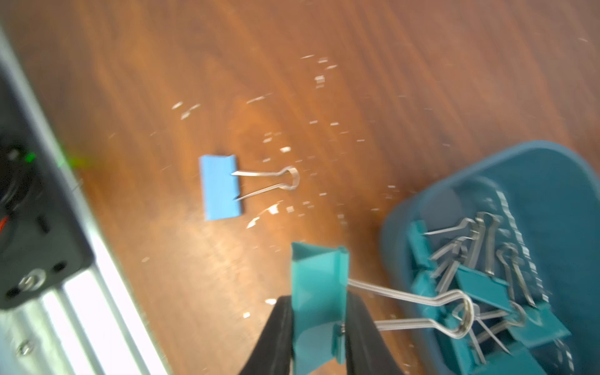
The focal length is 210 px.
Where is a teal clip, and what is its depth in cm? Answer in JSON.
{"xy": [319, 264], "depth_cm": 8.3}
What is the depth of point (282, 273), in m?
0.193
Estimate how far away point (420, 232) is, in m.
0.199
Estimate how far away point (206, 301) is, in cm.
18.5
